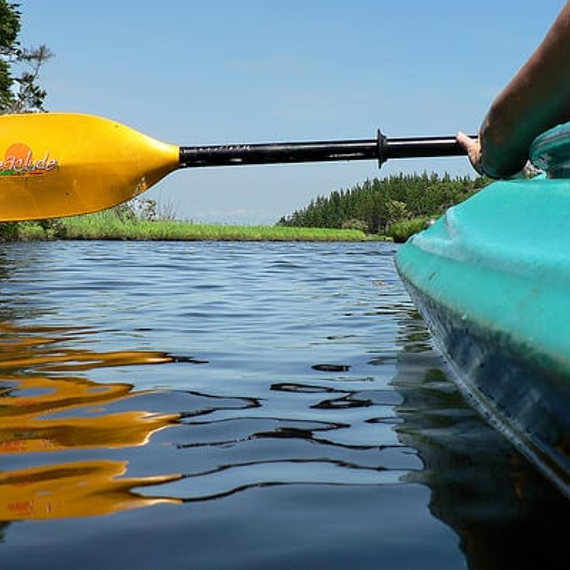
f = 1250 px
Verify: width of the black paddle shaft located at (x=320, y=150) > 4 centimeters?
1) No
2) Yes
1) No
